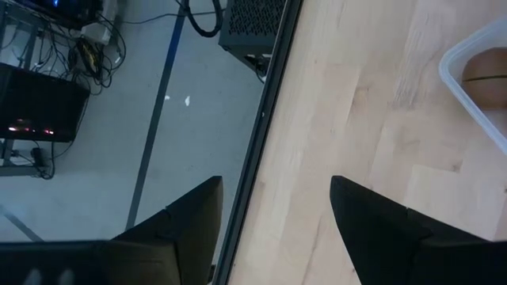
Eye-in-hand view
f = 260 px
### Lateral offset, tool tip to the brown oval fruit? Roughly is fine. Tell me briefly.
Estimate: 230 millimeters right.

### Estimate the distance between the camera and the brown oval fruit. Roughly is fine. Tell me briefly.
Depth: 264 millimeters.

